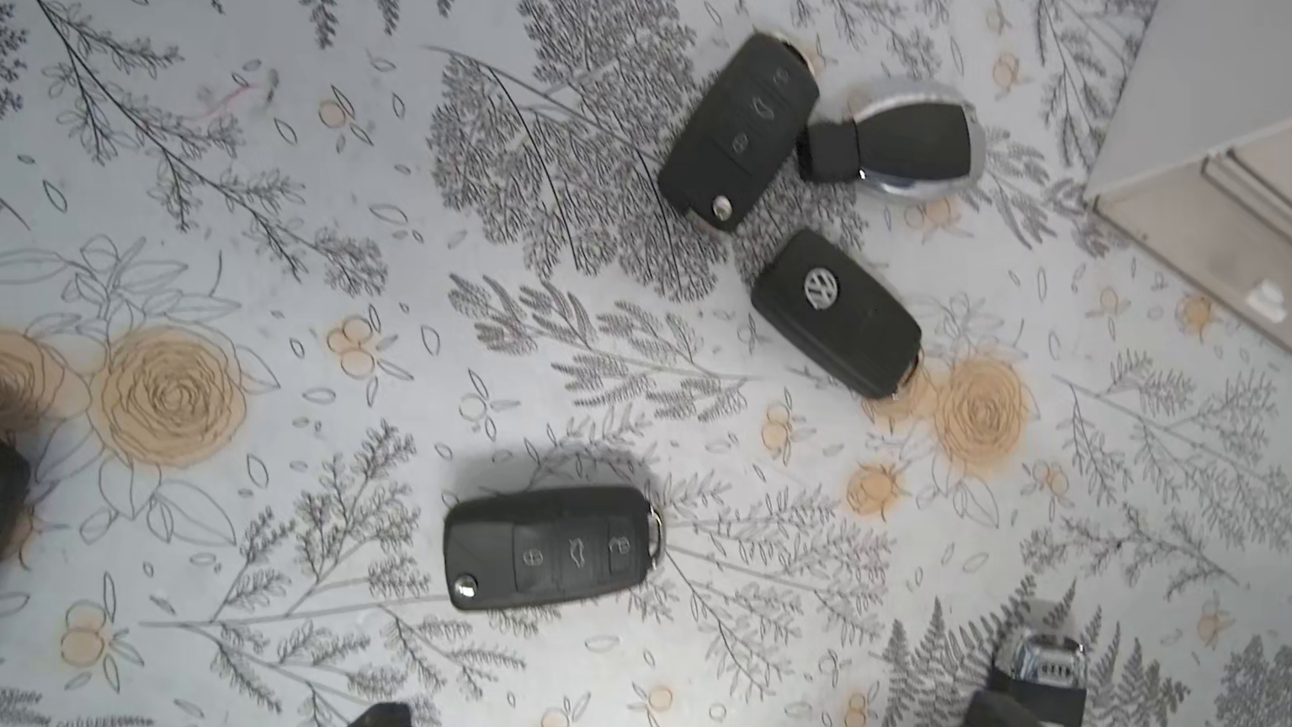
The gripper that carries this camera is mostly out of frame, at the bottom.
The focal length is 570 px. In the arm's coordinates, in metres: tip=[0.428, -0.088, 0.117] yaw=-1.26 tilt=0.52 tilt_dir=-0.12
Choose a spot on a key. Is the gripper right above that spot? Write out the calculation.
Key: pixel (554, 547)
Where the gripper would land: (615, 569)
Gap right in the picture ≈ -0.019 m
Gap up in the picture ≈ 0.008 m
Picture right, in the arm's axes = (cos(yaw), sin(yaw)) = (cos(-1.26), sin(-1.26)) = (0.306, -0.952)
Picture up, in the arm's axes = (-sin(yaw), cos(yaw)) = (0.952, 0.306)
Move = gap right * picture right + gap up * picture up = -0.019 * (0.306, -0.952) + 0.008 * (0.952, 0.306) = (0.002, 0.021) m
Target = tip + move = (0.428, -0.088) + (0.002, 0.021) = (0.430, -0.067) m
Distance to move = sqrt(0.002^2 + 0.021^2) = 0.021 m
Lined up (within 0.02 m)? 0.021 >= 0.02, so no
